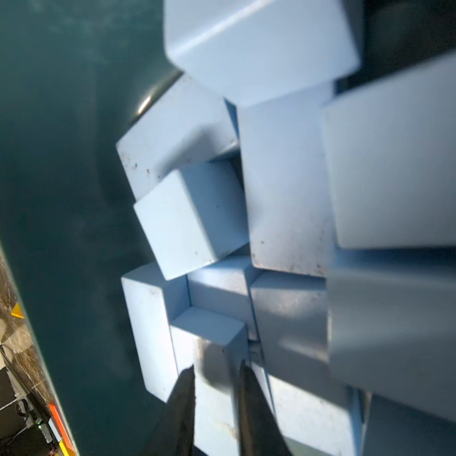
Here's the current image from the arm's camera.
### What is the Euclidean distance from the gripper fingertips to the pale blue block at [259, 49]?
0.096 meters

